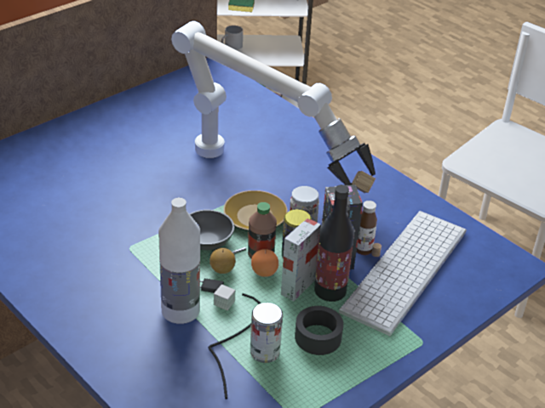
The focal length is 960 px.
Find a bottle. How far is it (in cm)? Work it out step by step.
Pixel: (335, 250)
Edges: (319, 241), (352, 244)
Size in the image = √((352 - 319)² + (244 - 241)²) = 33 px
True size ≈ 7.1 cm
Depth = focal length × true size / size in the image = 960 × 7.1 / 33 = 206.5 cm
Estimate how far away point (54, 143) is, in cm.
265.4
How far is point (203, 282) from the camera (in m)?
2.224
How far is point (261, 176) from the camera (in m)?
2.580
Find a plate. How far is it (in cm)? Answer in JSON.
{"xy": [247, 206], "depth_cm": 246.8}
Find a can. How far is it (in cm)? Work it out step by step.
Pixel: (266, 332)
Edges: (250, 332), (281, 333)
Size in the image = √((281 - 250)² + (333 - 332)²) = 31 px
True size ≈ 6.4 cm
Depth = focal length × true size / size in the image = 960 × 6.4 / 31 = 198.2 cm
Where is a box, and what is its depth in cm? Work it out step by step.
Pixel: (300, 259)
Edges: (295, 299), (303, 222)
Size in the image = √((303 - 295)² + (299 - 222)²) = 77 px
True size ≈ 18.5 cm
Depth = focal length × true size / size in the image = 960 × 18.5 / 77 = 230.6 cm
